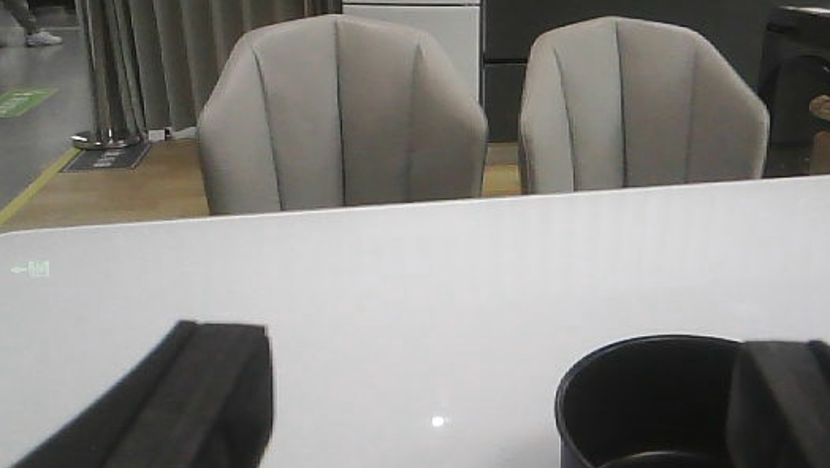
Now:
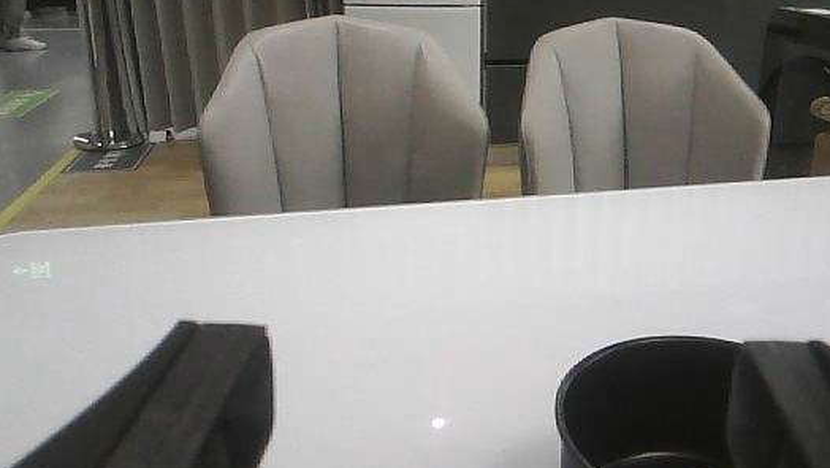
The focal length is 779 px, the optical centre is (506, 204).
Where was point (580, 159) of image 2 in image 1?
[579, 158]
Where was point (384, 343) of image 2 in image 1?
[383, 342]
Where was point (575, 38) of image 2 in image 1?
[574, 37]
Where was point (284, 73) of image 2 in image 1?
[283, 72]
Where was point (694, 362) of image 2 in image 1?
[694, 361]
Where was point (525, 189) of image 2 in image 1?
[524, 188]
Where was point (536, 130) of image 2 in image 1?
[535, 129]
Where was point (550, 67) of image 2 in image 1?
[549, 66]
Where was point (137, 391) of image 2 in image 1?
on the gripper
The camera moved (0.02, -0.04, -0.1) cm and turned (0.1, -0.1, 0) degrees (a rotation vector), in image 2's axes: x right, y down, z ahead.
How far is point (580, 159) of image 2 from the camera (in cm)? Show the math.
In image 1: (579, 158)
Lens distortion: small
Without the rotation = (579, 158) rotated by (-0.1, 0.1, 0) degrees = (580, 159)
Disparity in x = 580 - 580 = 0 px, too small to triangulate
Estimated depth ≈ 136.8 cm
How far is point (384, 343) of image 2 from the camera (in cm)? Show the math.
In image 1: (383, 342)
Lens distortion: small
Without the rotation = (383, 342) rotated by (-0.1, 0.1, 0) degrees = (384, 343)
Disparity in x = 384 - 384 = 0 px, too small to triangulate
Estimated depth ≈ 64.8 cm
